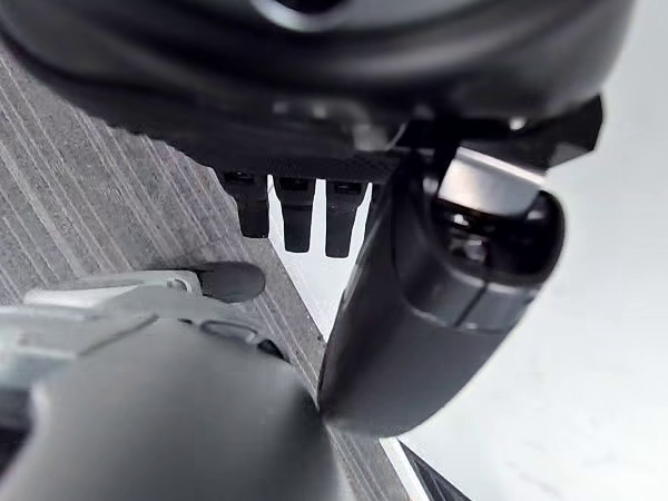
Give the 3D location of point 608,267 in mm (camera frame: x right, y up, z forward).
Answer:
(127, -8, 149)

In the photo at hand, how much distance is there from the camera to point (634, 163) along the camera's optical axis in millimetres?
124

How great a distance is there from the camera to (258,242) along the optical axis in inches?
22.22

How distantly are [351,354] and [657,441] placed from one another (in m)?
0.204

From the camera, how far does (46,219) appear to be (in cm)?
49.1

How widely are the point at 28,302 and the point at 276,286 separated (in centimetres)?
34.6

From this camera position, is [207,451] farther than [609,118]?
No

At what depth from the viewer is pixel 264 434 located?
8.3cm

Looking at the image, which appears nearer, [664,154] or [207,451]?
[207,451]

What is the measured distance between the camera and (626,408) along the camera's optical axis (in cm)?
17.4

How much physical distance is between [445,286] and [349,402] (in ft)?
0.152

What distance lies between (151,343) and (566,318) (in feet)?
0.661

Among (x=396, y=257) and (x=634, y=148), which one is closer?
(x=396, y=257)

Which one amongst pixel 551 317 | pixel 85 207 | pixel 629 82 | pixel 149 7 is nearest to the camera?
pixel 149 7

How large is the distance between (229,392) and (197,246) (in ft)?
1.589

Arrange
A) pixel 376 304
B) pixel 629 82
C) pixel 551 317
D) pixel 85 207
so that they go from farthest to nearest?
pixel 85 207 → pixel 551 317 → pixel 629 82 → pixel 376 304

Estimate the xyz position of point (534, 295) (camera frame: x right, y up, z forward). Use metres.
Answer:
(0.036, -0.008, 0.058)

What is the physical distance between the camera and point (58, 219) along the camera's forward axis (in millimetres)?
494

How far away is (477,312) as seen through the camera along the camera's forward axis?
6.0 centimetres

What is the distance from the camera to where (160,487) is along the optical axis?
0.207 ft

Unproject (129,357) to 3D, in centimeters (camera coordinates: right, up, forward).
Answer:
(-5.5, -2.9, 9.4)

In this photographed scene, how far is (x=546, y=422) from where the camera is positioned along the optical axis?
0.243 meters

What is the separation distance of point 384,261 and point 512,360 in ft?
0.751
